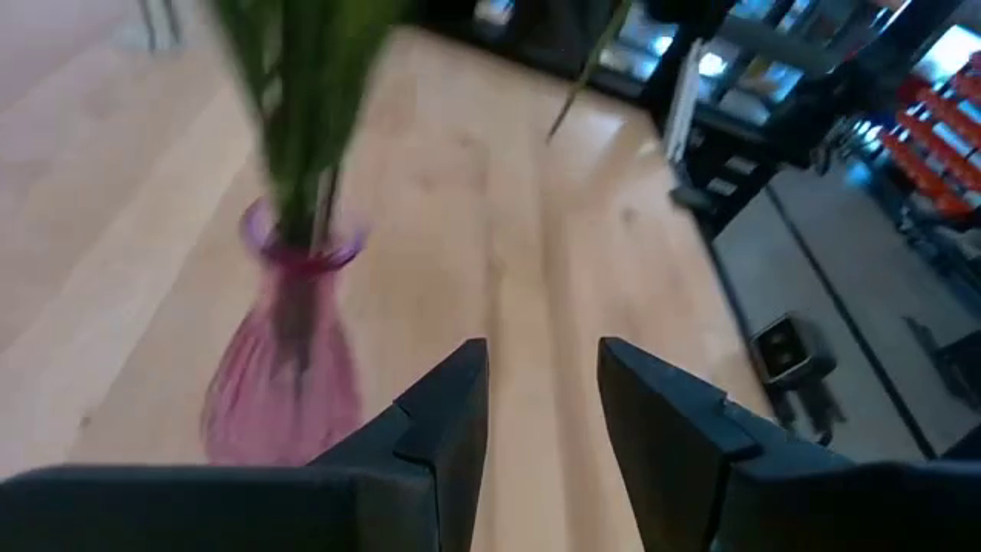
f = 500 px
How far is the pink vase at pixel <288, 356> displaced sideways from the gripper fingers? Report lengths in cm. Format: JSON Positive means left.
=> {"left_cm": 9.1}
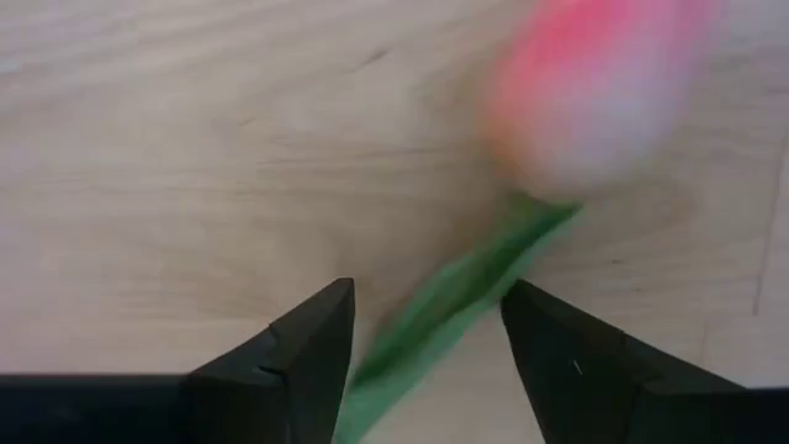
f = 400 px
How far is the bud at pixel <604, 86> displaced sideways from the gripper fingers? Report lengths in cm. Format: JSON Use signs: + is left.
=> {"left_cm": -3.0}
